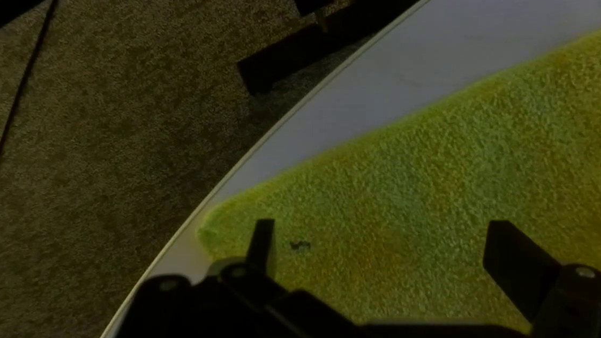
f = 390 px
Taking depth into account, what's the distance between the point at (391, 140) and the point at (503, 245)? Roughly 2.6 inches
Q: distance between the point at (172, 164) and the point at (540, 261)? Roughly 39.0 inches
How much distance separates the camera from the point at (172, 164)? Roughly 40.4 inches
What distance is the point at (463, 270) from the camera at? Roughly 7.1 inches
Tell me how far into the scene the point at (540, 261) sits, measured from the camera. Roughly 4.8 inches
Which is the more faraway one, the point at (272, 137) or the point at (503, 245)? The point at (272, 137)
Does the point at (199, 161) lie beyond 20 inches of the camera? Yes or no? Yes
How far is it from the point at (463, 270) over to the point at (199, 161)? Roughly 35.4 inches
